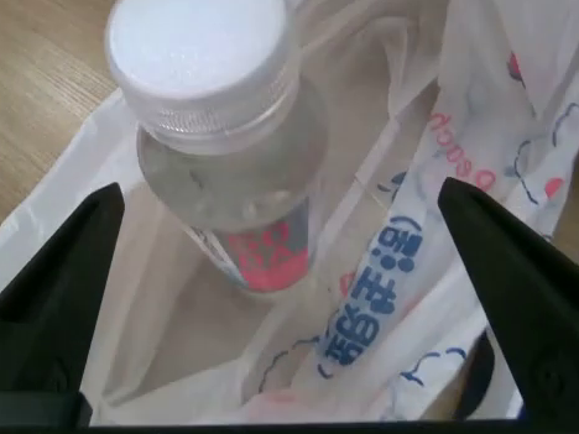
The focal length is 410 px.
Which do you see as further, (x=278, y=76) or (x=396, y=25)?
(x=396, y=25)

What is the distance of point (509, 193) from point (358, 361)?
11.3 cm

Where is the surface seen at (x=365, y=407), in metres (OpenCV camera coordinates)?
(0.031, 0.079, 0.173)

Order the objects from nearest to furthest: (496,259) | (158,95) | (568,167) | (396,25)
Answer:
(158,95) → (496,259) → (568,167) → (396,25)

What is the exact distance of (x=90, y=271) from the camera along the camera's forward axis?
91 millimetres

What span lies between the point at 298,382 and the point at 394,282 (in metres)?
0.076

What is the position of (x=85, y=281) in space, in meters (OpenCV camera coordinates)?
(-0.046, 0.015, 0.089)

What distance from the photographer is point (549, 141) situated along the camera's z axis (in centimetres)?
21.2

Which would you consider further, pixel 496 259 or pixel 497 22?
pixel 497 22

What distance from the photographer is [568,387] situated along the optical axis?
0.078 meters

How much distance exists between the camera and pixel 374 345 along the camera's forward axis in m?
0.213

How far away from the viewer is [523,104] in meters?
0.237

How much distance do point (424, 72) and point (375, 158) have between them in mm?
70

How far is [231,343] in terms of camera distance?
9.11 inches

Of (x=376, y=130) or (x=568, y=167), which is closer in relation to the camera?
(x=568, y=167)

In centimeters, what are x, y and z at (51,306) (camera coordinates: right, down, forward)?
(-4.6, 1.7, 7.4)

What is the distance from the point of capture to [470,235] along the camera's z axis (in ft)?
0.349

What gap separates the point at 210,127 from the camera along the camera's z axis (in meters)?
0.085

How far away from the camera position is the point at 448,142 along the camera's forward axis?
0.265m

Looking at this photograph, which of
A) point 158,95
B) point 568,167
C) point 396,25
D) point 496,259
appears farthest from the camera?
point 396,25

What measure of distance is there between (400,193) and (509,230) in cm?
16.5

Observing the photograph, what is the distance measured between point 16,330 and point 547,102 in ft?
0.827
